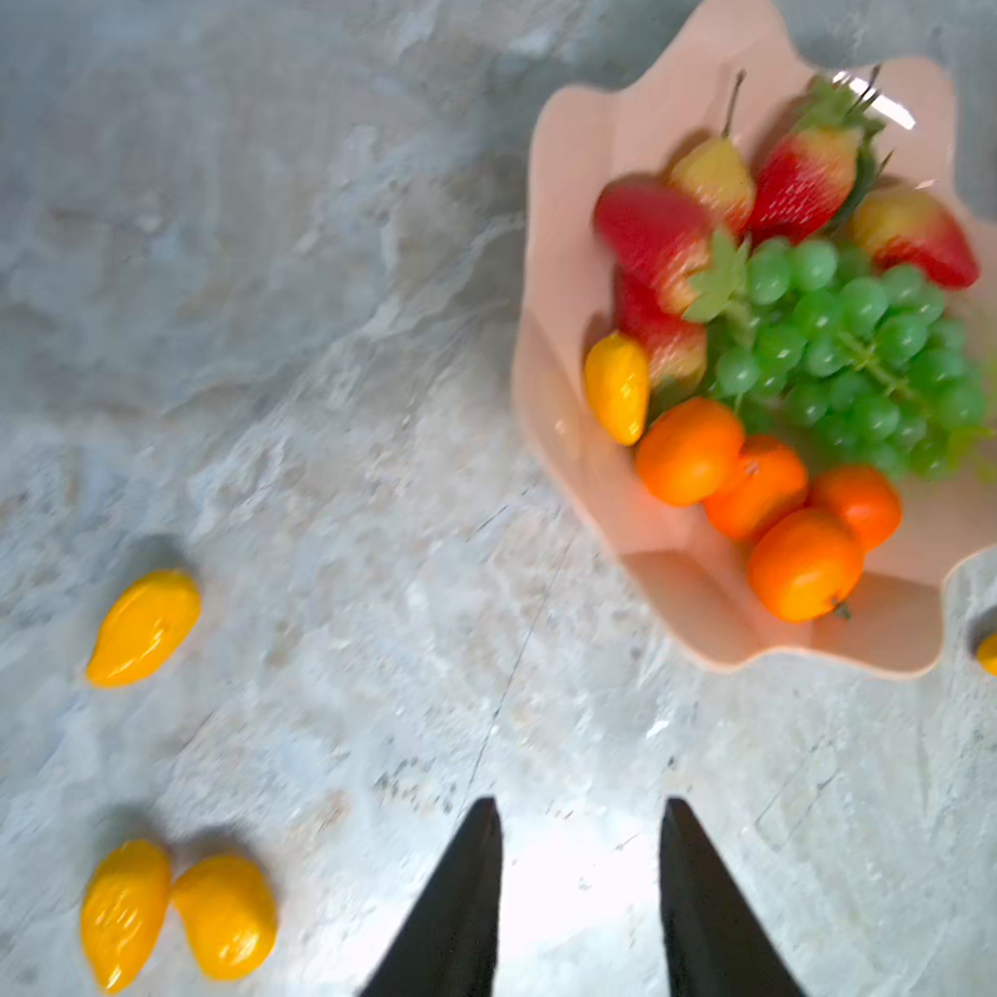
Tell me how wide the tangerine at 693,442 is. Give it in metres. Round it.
0.04 metres
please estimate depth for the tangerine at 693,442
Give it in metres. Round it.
0.22 metres
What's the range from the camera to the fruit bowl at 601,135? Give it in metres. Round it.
0.22 metres
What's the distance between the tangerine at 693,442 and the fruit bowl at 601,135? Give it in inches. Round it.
4 inches
